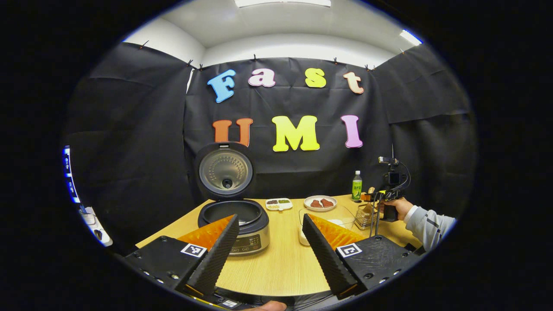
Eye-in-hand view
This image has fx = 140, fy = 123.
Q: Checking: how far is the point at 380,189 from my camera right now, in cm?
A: Its depth is about 80.9 cm.
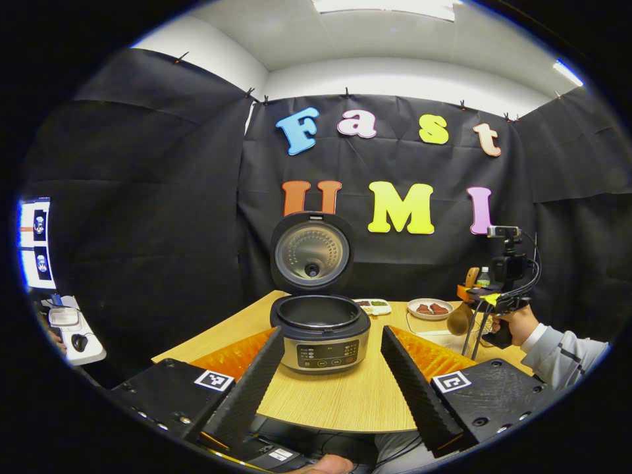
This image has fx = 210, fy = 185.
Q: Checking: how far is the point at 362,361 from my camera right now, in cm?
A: Its depth is about 42.9 cm.
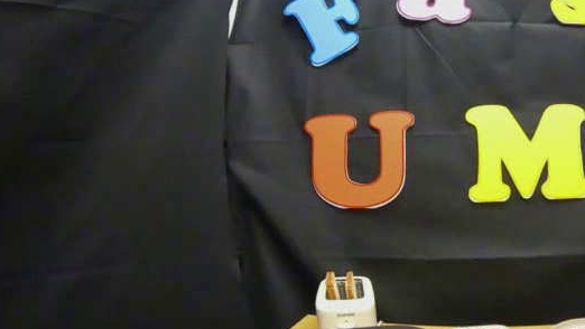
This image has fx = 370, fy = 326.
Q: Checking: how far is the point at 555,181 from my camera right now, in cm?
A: Its depth is about 72.9 cm.
